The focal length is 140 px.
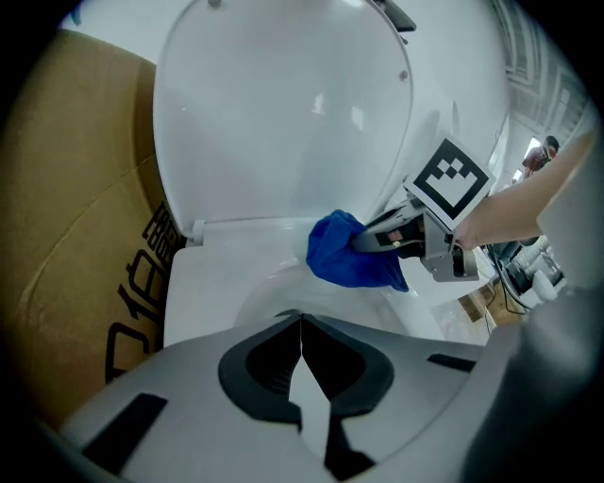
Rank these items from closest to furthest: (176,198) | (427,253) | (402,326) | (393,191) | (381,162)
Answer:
(427,253) → (176,198) → (402,326) → (381,162) → (393,191)

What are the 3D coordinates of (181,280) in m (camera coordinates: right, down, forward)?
(-0.143, 0.044, 0.138)

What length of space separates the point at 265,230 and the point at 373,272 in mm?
173

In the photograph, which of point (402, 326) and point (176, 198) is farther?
point (402, 326)

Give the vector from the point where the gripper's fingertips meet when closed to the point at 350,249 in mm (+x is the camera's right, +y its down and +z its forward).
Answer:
(66, -45, 94)

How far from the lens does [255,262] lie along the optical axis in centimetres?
18.1

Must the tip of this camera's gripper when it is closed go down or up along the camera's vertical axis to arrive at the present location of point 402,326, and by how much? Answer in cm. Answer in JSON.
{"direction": "down", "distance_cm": 7.9}

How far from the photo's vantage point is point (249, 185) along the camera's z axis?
17.9 cm

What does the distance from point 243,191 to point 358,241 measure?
0.17 metres

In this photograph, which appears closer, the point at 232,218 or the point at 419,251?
the point at 419,251

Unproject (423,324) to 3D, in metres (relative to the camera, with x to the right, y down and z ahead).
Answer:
(0.203, 0.134, 0.174)

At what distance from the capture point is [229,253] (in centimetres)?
17.7

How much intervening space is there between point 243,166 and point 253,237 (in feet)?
0.32

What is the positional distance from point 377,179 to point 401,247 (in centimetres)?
14.3

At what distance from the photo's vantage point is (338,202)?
246mm

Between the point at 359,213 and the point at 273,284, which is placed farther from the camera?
the point at 359,213

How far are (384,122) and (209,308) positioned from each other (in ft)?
1.17

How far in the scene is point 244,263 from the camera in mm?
176

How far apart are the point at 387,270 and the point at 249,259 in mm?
199

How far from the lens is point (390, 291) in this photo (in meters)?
0.21

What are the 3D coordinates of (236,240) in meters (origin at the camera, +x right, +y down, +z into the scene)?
(-0.091, -0.005, 0.191)

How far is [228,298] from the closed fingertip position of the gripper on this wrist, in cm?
9.8

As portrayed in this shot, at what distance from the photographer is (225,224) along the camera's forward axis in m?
0.20

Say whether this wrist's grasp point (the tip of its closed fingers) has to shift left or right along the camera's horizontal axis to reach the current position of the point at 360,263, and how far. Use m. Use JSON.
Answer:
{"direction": "right", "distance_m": 0.079}

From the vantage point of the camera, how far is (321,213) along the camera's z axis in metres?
0.25

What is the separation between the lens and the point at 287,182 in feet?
0.64

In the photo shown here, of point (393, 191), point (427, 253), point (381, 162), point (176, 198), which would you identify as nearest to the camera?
point (427, 253)
